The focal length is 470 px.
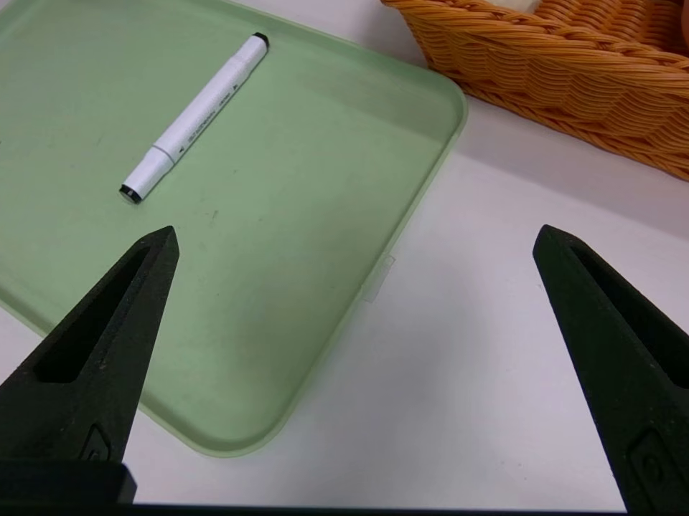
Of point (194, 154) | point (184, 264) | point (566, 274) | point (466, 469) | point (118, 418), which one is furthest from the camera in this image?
point (194, 154)

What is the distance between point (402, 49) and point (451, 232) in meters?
0.150

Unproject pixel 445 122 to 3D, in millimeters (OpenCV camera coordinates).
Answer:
(65, -88, 306)

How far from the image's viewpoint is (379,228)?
0.277m

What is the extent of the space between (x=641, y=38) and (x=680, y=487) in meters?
0.337

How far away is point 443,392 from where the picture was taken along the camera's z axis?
0.783 ft

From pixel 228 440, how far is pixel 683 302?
247mm

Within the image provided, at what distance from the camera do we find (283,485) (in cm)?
22.3

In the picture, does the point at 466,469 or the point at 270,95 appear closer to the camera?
the point at 466,469

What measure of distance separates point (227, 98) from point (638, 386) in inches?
11.87

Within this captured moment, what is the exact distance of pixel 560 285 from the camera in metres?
0.107

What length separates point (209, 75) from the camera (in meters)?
0.334

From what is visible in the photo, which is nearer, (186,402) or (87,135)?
(186,402)

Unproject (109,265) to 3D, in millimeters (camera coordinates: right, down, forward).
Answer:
(-143, 5, 274)

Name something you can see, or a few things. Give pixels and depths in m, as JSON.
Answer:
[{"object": "pen", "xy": [196, 117], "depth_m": 0.300}]

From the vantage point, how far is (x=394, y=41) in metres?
0.341

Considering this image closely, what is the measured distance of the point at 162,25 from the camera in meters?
0.358

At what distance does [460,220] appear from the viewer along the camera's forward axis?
27.9 centimetres
